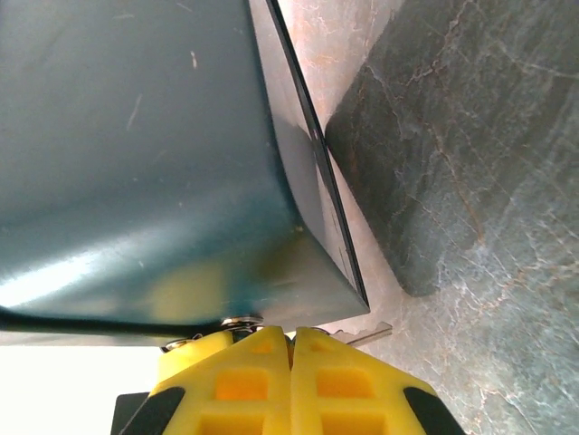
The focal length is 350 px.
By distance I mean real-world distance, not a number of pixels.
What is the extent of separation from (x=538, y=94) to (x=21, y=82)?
0.106 m

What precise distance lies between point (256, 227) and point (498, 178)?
0.078 meters

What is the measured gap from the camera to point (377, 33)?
0.460ft

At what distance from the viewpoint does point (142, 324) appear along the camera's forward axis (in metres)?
0.084

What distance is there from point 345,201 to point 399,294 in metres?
0.072

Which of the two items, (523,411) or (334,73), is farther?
(334,73)

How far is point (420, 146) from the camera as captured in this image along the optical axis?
131 mm

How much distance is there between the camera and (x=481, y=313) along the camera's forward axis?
11.9 centimetres

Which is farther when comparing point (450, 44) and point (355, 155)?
point (355, 155)

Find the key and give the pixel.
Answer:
(371, 334)

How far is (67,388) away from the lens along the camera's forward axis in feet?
2.232

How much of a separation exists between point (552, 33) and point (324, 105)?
159 mm

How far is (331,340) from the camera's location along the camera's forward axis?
3.27 inches

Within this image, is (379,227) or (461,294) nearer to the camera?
(461,294)

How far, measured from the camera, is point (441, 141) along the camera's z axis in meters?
0.117

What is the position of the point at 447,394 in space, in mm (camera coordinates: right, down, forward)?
(69, 80, 157)

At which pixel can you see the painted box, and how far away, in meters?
(137, 136), 0.053 meters

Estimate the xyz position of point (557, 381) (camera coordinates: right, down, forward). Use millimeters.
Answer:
(71, 44, 94)

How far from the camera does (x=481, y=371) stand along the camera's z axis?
126 mm
